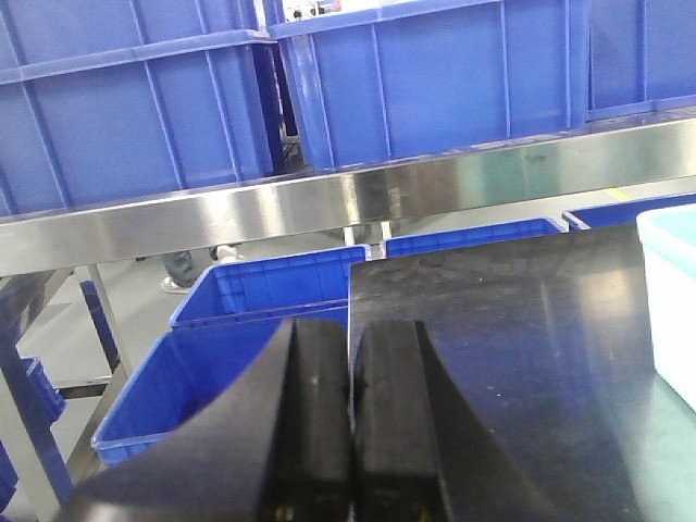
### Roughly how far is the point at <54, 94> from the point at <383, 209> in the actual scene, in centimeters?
about 37.8 cm

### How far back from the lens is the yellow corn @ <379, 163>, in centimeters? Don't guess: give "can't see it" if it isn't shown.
can't see it

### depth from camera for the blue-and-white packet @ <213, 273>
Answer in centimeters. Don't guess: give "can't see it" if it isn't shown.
can't see it

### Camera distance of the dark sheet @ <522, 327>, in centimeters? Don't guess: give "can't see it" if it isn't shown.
about 42.6 cm

